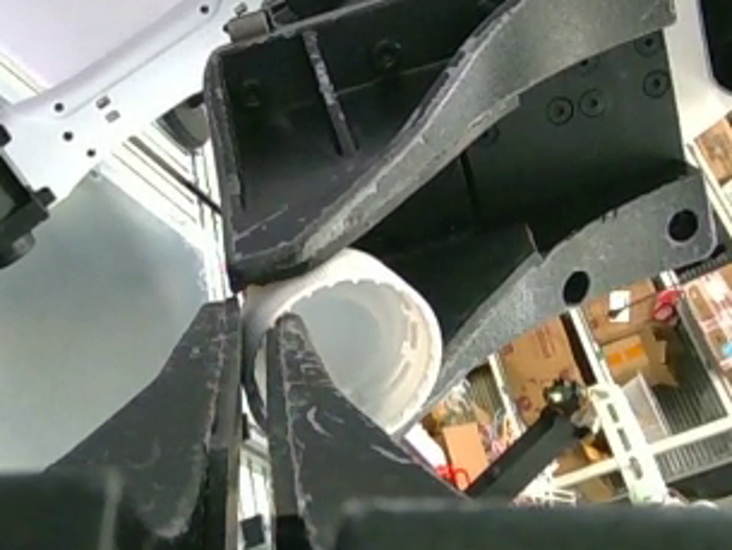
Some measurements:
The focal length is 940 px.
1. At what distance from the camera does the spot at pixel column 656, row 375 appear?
386.9 centimetres.
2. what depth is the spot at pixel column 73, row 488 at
3.6 centimetres.
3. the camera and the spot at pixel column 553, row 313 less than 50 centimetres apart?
Yes.
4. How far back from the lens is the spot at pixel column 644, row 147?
22.6 centimetres.
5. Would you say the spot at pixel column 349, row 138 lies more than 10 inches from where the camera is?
No.
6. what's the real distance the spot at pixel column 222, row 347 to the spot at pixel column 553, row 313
10.7 centimetres.
